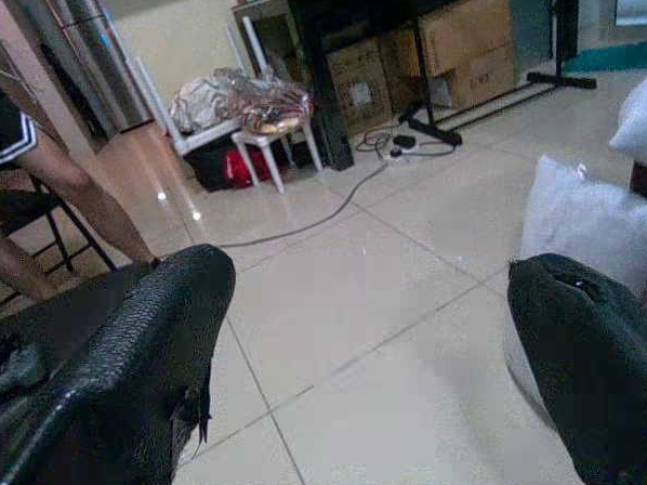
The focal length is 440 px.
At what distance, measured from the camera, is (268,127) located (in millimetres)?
1668

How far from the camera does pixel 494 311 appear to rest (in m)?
0.970

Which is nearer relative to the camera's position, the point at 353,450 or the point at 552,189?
the point at 552,189

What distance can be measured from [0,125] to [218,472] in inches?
37.37

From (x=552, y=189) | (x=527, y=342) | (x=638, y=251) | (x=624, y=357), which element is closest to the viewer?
(x=624, y=357)

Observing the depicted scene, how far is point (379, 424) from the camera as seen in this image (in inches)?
32.89

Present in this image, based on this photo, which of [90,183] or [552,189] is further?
[90,183]

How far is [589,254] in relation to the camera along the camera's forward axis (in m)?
0.570

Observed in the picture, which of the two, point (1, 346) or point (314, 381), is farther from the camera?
point (314, 381)

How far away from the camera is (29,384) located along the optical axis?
691 mm

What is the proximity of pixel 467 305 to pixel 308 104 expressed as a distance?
1.024 metres

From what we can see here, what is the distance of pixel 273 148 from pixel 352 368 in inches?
49.79

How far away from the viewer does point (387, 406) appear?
0.859 meters

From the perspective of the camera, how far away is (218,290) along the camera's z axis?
0.304 feet

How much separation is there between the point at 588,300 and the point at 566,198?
635 millimetres

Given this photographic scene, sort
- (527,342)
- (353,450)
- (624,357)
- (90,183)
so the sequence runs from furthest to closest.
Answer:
(90,183) → (353,450) → (527,342) → (624,357)

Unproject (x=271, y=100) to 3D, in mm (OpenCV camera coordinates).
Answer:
(-192, -527, 1637)

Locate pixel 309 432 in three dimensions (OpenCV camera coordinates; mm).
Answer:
(-26, 372, 869)

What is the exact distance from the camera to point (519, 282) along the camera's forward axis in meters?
0.095

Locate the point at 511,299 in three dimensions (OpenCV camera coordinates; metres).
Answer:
(0.044, 0.013, 0.103)

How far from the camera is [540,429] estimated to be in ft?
2.410

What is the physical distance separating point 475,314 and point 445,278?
145mm

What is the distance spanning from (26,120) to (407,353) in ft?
3.603
